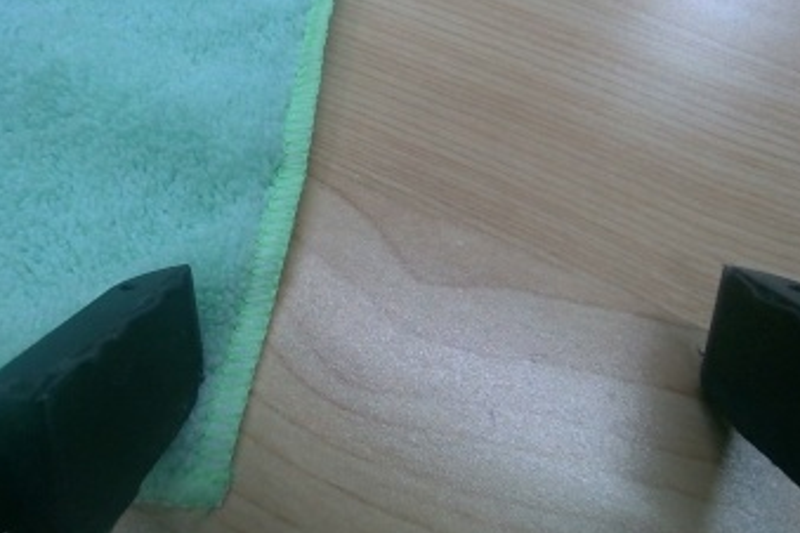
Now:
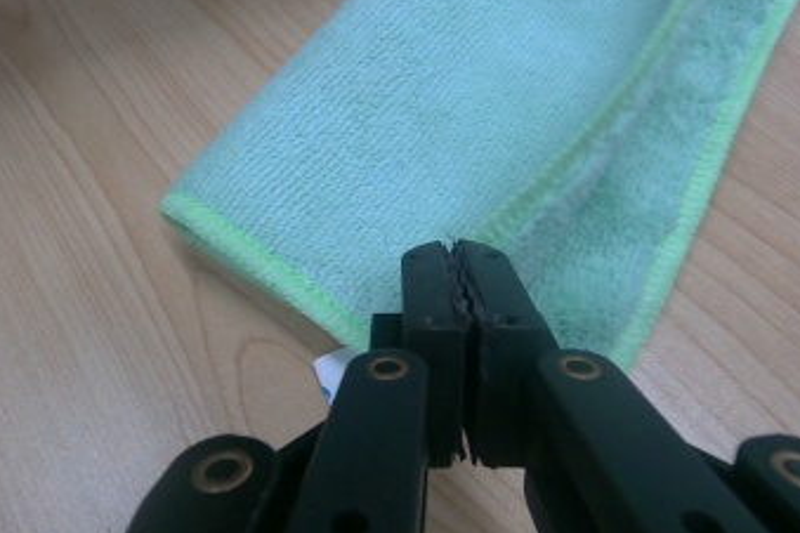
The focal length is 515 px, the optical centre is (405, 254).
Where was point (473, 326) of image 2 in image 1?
on the gripper
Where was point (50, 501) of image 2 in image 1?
out of view
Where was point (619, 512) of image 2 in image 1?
on the gripper
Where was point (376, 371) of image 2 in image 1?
on the gripper
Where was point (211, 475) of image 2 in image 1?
on the gripper
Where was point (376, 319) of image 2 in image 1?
on the gripper
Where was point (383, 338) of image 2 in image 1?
on the gripper
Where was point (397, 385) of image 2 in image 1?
on the gripper
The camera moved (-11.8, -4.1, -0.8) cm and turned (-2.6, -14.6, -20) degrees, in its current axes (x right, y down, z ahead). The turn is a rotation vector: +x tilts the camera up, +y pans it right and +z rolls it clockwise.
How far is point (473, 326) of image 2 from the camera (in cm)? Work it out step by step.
Same point in image 1: it moves with the camera, so can't triangulate
Depth by eye ≈ 8.0 cm
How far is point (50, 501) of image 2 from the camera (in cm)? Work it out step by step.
Same point in image 1: out of view, so can't triangulate
Depth by eye ≈ 12.5 cm
